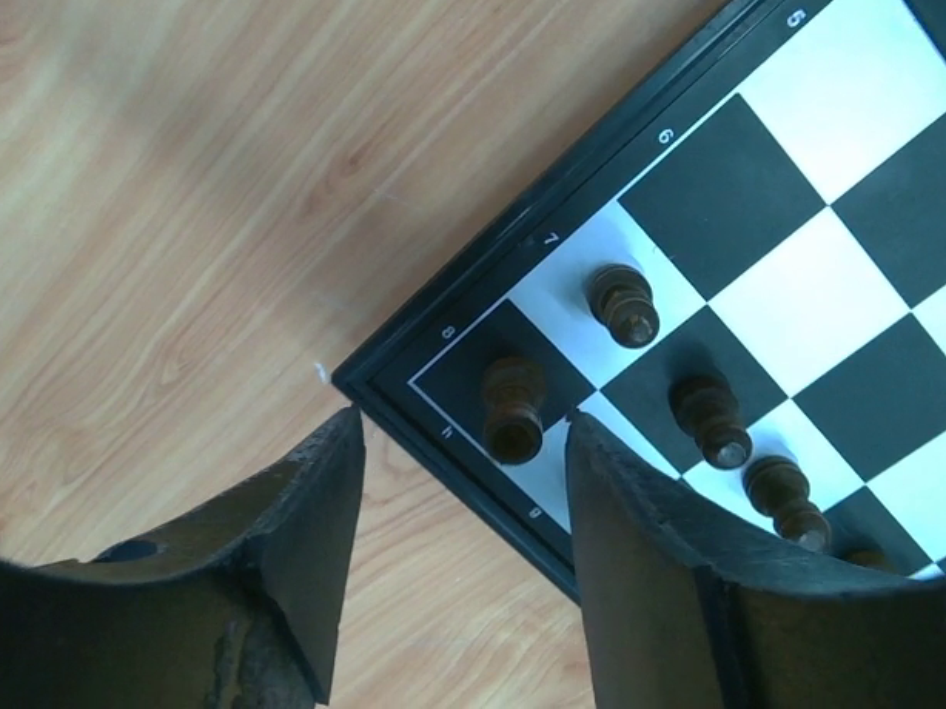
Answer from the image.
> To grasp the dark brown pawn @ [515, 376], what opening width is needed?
approximately 1.3 cm
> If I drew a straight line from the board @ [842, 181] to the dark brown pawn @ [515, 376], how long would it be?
approximately 9.0 cm
